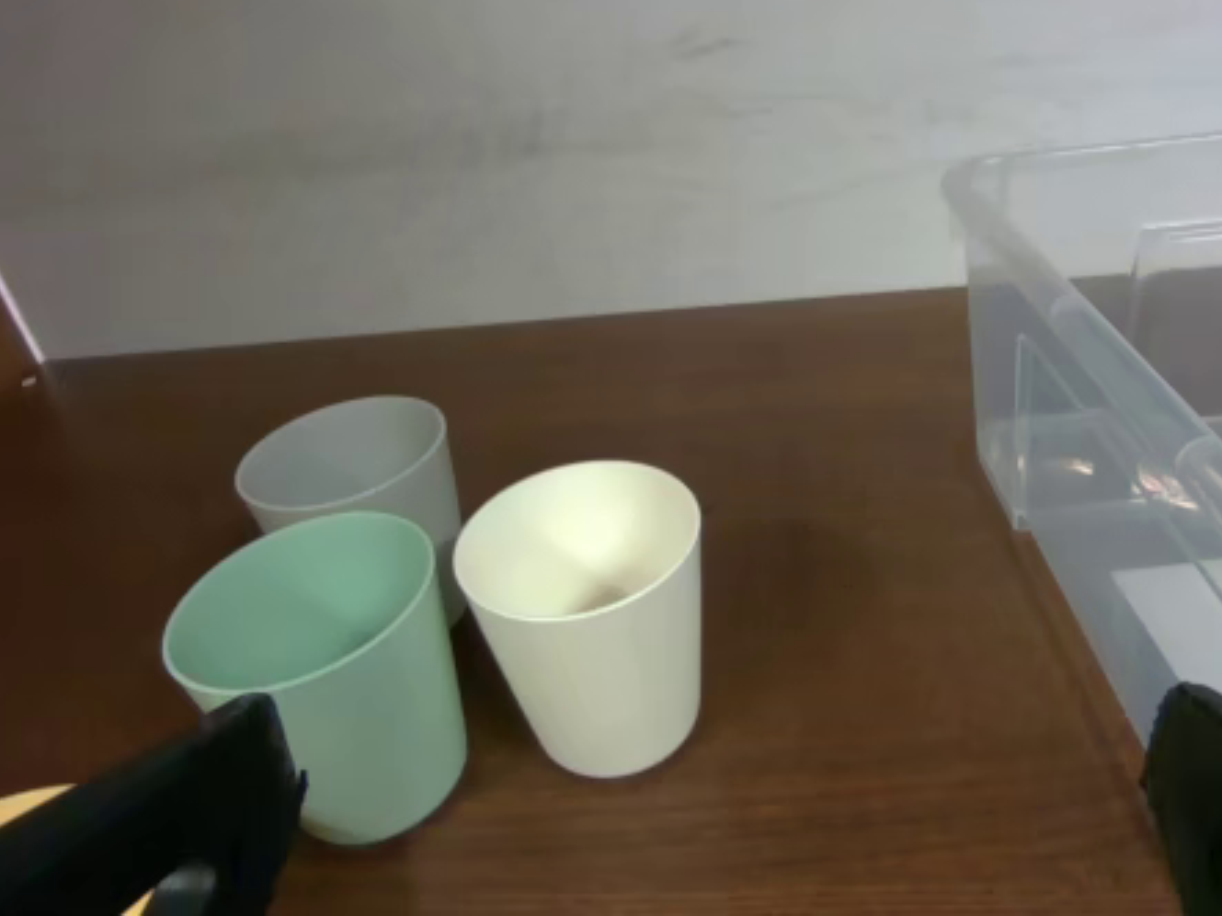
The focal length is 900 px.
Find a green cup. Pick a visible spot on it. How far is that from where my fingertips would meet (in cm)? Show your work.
Where the fingertips would meet: pixel (723, 739), depth ~ 9.5 cm
Green cup: pixel (307, 624), depth ~ 30.1 cm
Ahead = object depth - fingertip depth = 30.1 - 9.5 = 20.6 cm
Right of the fingertips ~ -14.3 cm
Down from the fingertips ~ 3.5 cm
Total distance = sqrt(ahead**2 + right**2 + down**2) = sqrt(20.6**2 + (-14.3)**2 + 3.5**2) = 25.3 cm
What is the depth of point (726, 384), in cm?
52.8
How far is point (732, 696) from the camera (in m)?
0.325
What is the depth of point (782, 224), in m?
0.602
